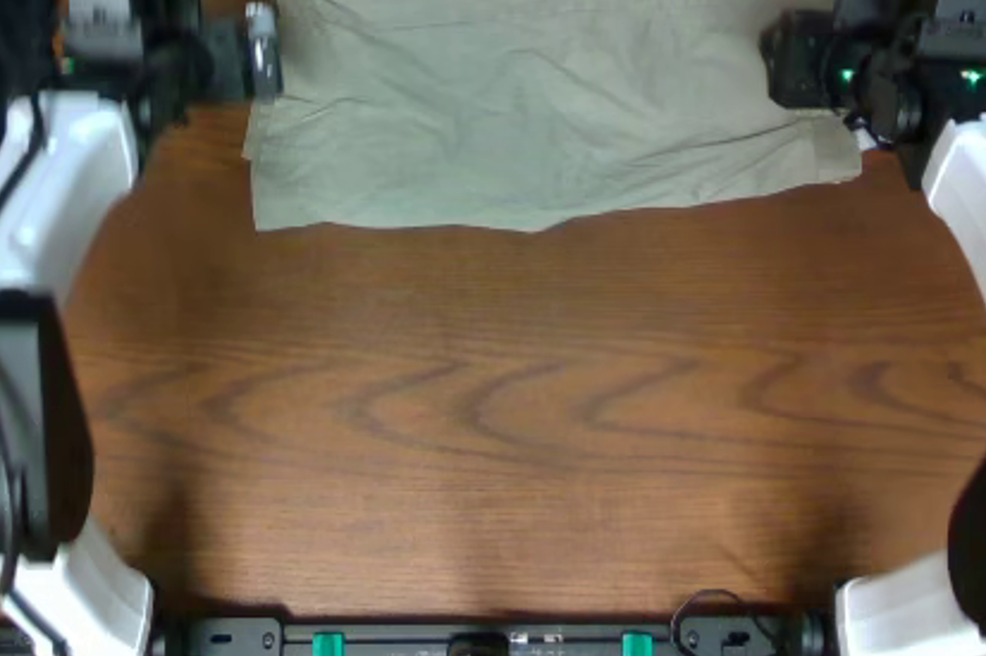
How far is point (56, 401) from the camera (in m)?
0.47
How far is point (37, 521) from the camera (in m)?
0.47
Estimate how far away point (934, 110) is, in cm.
58.7
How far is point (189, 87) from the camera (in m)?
0.77
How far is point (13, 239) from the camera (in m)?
0.51
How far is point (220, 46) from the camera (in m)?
0.79
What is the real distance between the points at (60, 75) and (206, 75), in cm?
16.9
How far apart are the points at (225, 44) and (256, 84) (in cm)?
4.2
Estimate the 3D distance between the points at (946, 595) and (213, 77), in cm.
57.1
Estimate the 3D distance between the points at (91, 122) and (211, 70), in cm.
21.6
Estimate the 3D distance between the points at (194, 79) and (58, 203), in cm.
25.4
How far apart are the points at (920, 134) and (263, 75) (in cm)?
45.0
